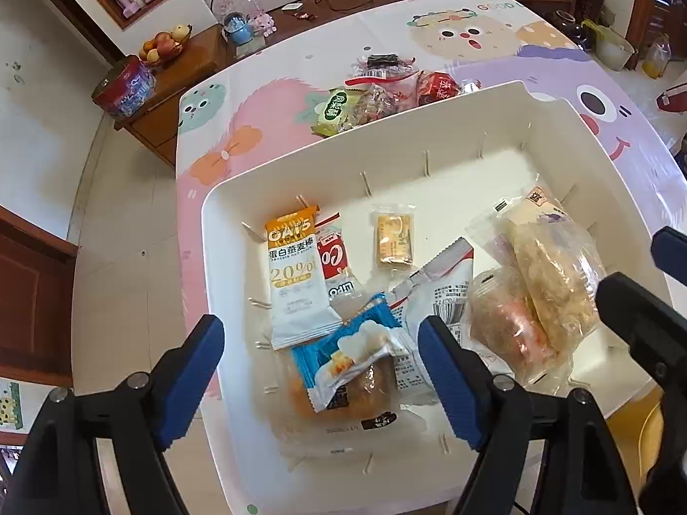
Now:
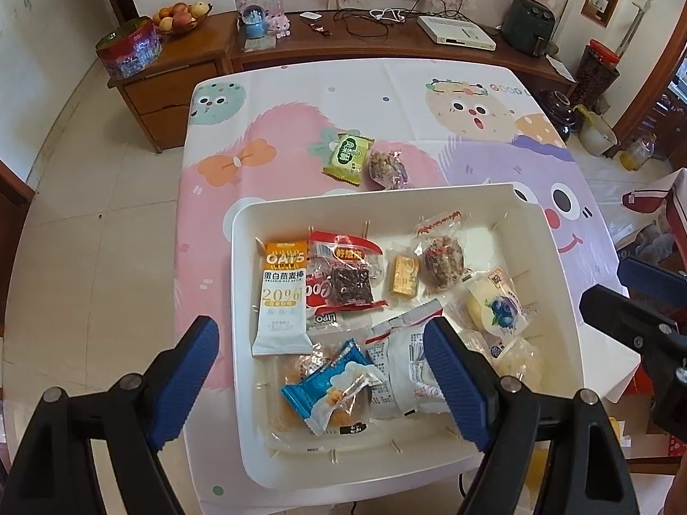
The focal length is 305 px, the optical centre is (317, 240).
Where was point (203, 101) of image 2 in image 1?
[188, 109]
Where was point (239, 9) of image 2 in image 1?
[220, 21]
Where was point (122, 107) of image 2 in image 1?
[138, 145]
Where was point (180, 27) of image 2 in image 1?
[167, 54]
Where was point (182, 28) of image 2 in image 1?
[169, 55]
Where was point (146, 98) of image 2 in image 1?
[156, 130]
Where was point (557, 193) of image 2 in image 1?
[585, 95]
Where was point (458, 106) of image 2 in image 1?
[447, 34]
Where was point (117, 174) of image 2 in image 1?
[151, 209]
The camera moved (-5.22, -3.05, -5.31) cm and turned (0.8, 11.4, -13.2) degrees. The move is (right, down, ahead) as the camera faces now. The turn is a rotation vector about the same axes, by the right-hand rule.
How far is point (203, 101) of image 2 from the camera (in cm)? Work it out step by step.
Match in image 1: (188, 109)
Lens distortion: too large to triangulate
Depth by eye ≈ 45.9 cm
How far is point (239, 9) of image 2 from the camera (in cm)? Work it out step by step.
Match in image 1: (220, 21)
Lens distortion: too large to triangulate
Depth by eye ≈ 110.1 cm
